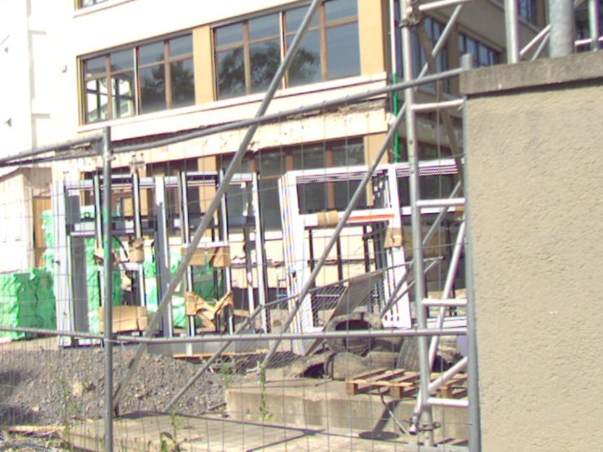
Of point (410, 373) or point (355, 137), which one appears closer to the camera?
point (410, 373)

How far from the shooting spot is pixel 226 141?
1083 inches

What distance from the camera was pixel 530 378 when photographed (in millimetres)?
7124

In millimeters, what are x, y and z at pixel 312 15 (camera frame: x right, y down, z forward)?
(44, -1120, 4834)

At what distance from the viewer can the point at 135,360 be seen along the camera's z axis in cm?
872

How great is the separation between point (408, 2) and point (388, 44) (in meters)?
21.5

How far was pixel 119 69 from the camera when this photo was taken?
3194 centimetres

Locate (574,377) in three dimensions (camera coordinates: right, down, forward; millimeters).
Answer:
(2089, 1155, 7313)

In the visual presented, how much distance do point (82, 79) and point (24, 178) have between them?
12957 mm

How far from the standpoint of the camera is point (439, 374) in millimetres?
6903

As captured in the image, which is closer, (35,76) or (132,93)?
(132,93)

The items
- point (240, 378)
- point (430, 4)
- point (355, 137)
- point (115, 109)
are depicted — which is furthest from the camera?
point (115, 109)

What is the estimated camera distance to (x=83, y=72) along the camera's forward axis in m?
30.9

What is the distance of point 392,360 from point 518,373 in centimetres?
95

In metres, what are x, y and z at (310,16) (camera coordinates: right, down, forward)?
(0.03, -1.14, 4.93)

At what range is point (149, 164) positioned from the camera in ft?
95.5

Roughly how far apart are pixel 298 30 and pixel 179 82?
104 ft

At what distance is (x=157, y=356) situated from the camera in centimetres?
913

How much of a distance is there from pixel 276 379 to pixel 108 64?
22.4m

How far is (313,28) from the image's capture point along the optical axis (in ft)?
16.5

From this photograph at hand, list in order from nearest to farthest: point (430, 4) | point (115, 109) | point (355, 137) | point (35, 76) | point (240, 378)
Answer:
point (430, 4)
point (240, 378)
point (355, 137)
point (115, 109)
point (35, 76)

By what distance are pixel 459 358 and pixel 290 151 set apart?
1925cm

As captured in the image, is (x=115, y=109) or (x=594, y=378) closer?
(x=594, y=378)
